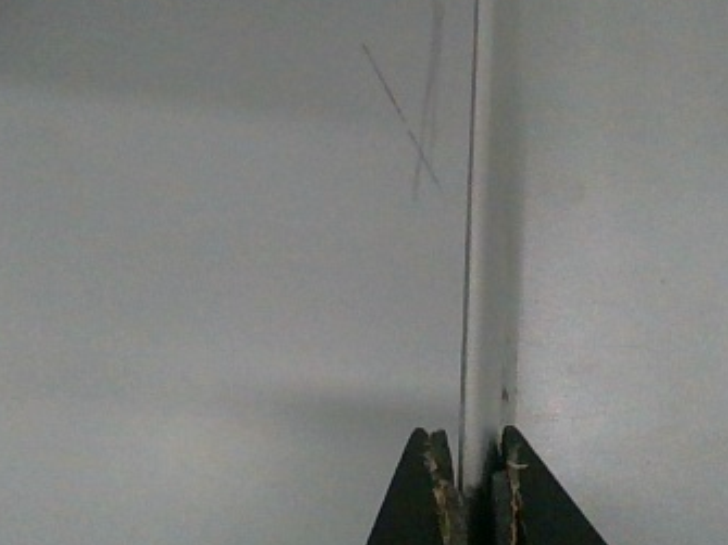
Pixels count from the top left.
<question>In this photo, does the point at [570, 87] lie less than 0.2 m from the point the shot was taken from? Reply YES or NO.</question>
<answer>YES</answer>
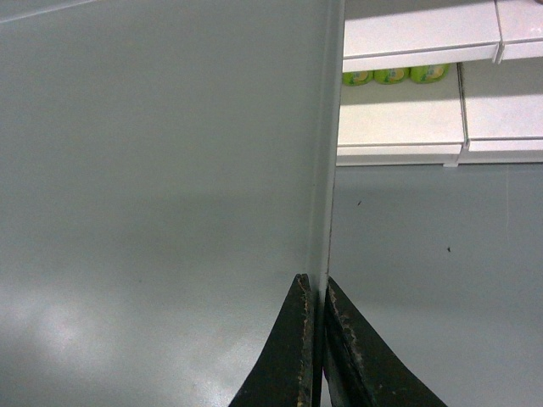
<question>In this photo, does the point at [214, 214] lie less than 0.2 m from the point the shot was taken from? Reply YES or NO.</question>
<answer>YES</answer>
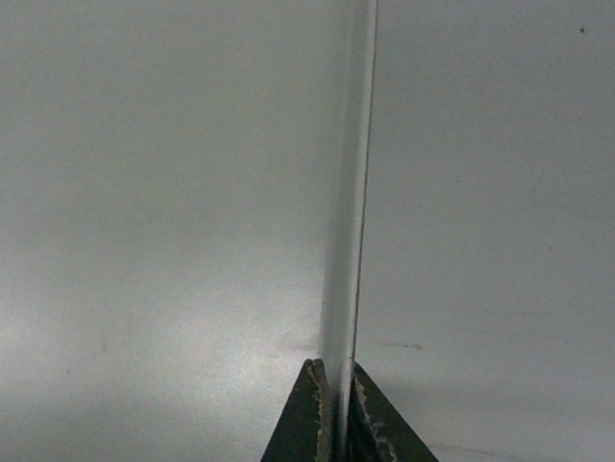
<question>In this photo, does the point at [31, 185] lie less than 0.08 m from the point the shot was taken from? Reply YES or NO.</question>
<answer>NO</answer>
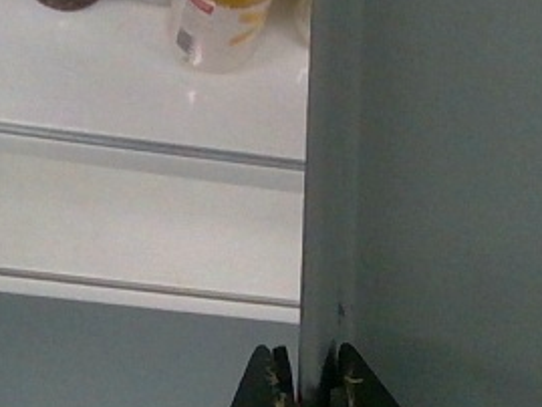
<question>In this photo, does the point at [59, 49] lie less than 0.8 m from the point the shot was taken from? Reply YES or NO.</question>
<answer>YES</answer>
